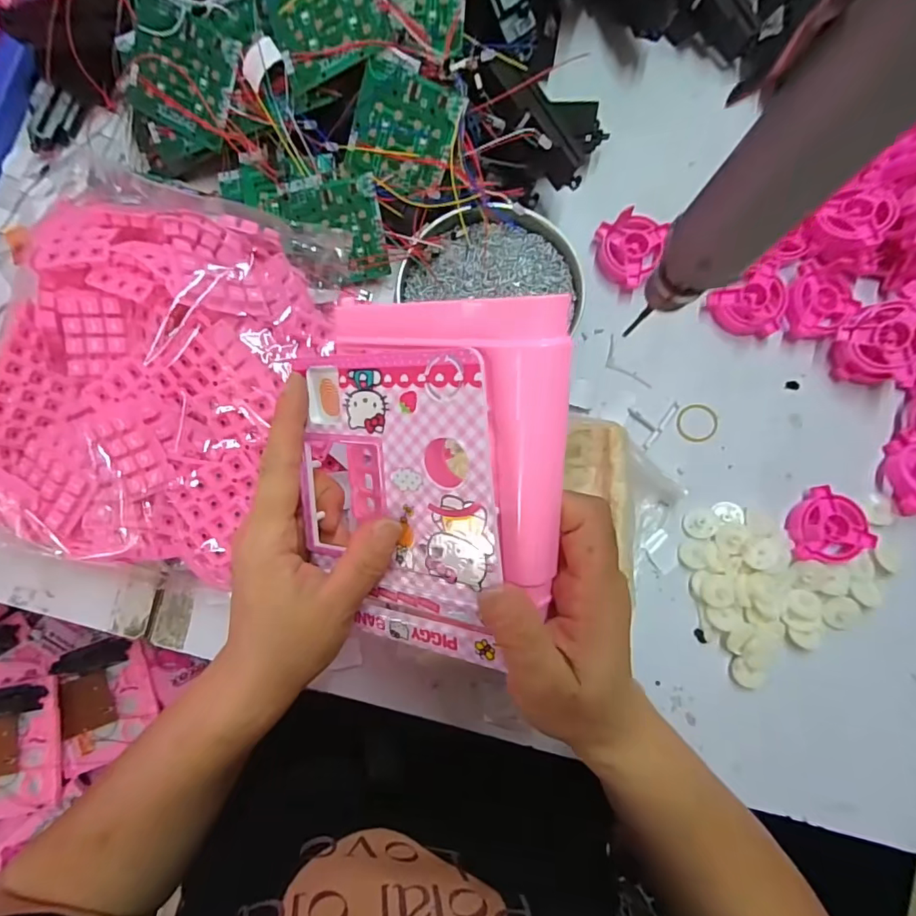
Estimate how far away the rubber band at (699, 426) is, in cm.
38.2
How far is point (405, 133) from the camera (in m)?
0.34
